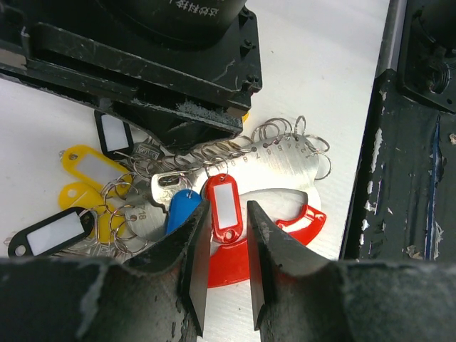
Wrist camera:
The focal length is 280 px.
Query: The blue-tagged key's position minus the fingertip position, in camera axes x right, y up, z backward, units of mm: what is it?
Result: (-28, -1, -32)
